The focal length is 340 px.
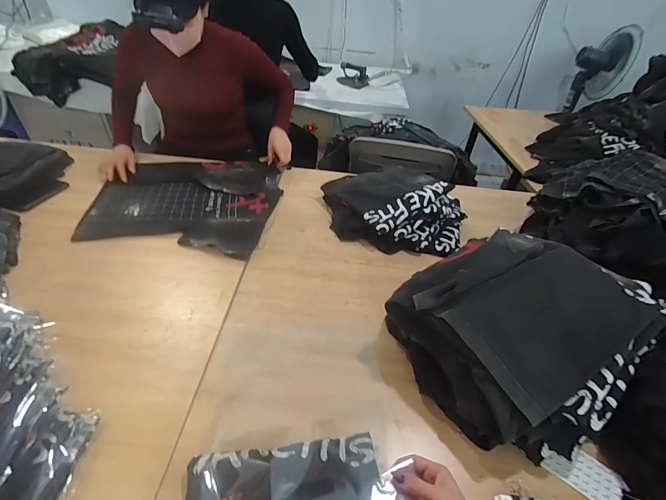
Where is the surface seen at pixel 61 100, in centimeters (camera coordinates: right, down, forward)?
(-140.2, -77.0, 175.8)

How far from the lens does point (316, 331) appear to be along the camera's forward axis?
0.699 m

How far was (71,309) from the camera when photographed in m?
0.684

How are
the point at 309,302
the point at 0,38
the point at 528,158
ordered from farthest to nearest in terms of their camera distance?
the point at 0,38
the point at 528,158
the point at 309,302

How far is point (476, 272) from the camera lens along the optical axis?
22.53 inches

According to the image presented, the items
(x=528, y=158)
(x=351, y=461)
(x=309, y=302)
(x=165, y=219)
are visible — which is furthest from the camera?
(x=528, y=158)

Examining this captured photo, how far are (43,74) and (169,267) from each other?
1511 millimetres

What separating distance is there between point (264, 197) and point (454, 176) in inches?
28.67

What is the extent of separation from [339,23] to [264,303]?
208.1 centimetres

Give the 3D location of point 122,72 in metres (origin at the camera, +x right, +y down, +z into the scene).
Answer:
(-0.659, -0.556, 1.066)

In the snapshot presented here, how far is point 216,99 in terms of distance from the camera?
1.104 m

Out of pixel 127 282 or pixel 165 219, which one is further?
pixel 165 219

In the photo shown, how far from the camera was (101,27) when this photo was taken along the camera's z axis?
1.909 m

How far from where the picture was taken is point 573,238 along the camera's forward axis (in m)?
0.817

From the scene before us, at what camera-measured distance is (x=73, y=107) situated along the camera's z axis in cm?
182.9

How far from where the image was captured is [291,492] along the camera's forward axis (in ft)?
1.523

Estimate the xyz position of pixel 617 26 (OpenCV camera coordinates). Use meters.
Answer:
(1.555, -1.219, 1.861)

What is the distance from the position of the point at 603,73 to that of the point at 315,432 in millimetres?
2434

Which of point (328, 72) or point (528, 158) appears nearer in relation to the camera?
point (528, 158)

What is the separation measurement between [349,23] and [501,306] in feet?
7.217

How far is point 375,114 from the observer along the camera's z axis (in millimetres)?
1792

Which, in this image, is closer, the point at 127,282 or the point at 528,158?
the point at 127,282

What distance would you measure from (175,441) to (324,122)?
182.6cm
